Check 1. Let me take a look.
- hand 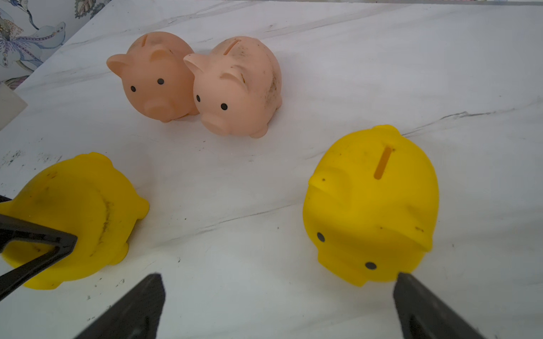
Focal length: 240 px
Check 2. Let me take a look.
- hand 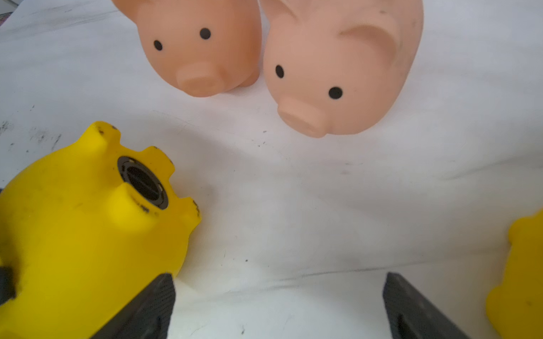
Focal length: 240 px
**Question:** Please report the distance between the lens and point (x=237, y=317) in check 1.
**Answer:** The z-distance from the camera to point (x=237, y=317) in check 1 is 9.2 inches.

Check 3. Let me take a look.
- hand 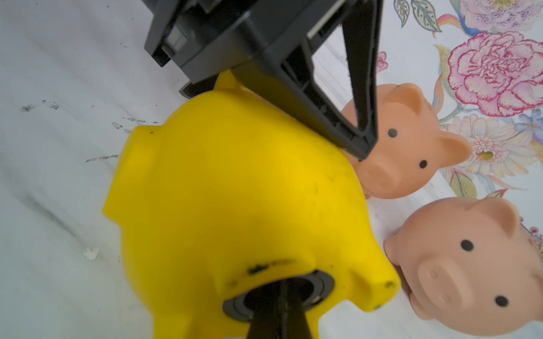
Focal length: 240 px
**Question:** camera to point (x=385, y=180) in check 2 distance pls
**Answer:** Along the camera's viewing axis, point (x=385, y=180) in check 2 is 7.3 inches out.

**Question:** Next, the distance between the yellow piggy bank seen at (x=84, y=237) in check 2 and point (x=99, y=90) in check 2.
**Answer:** The vector from the yellow piggy bank seen at (x=84, y=237) in check 2 to point (x=99, y=90) in check 2 has a length of 9.0 inches.

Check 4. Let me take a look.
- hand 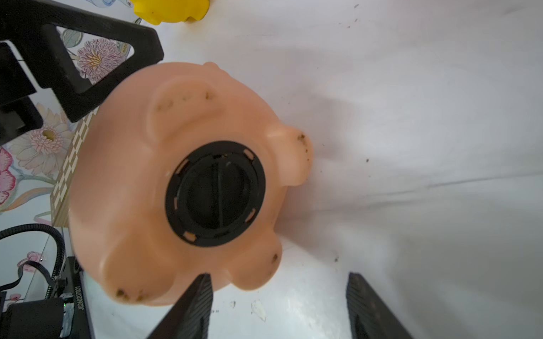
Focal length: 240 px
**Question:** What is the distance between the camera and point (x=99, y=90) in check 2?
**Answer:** The z-distance from the camera to point (x=99, y=90) in check 2 is 11.1 inches.

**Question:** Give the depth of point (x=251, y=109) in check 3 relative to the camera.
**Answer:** From where the picture was taken, point (x=251, y=109) in check 3 is about 3.3 inches away.

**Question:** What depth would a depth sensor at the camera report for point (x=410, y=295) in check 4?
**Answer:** The estimated depth of point (x=410, y=295) in check 4 from the camera is 4.1 inches.

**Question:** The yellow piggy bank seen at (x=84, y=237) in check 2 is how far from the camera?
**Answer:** The camera is separated from the yellow piggy bank seen at (x=84, y=237) in check 2 by 4.8 inches.

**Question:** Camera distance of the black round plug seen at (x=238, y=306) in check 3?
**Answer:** The distance from the camera to the black round plug seen at (x=238, y=306) in check 3 is 3.5 inches.

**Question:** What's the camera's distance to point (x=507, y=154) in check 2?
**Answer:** Point (x=507, y=154) in check 2 appears at a camera distance of 6.8 inches.

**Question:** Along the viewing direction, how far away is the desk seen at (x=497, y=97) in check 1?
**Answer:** The desk seen at (x=497, y=97) in check 1 is at a depth of 11.0 inches.

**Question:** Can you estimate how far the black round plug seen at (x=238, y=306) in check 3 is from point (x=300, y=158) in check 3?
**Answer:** The distance from point (x=300, y=158) in check 3 to the black round plug seen at (x=238, y=306) in check 3 is 2.1 inches.

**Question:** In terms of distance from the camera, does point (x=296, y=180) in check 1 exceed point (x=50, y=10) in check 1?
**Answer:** no

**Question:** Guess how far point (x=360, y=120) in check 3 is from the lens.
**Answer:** Relative to the camera, point (x=360, y=120) in check 3 sits at a depth of 4.4 inches.

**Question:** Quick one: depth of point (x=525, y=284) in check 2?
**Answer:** The depth at point (x=525, y=284) in check 2 is 4.8 inches.

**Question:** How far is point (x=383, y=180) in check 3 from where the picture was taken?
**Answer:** The range from the camera to point (x=383, y=180) in check 3 is 8.1 inches.

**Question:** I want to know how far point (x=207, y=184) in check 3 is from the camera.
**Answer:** Point (x=207, y=184) in check 3 is at a depth of 3.0 inches.

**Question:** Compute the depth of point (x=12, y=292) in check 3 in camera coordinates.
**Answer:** Point (x=12, y=292) in check 3 has a depth from the camera of 4.1 inches.

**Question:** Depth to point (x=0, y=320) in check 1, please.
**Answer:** Point (x=0, y=320) in check 1 lies at roughly 11.1 inches from the camera.

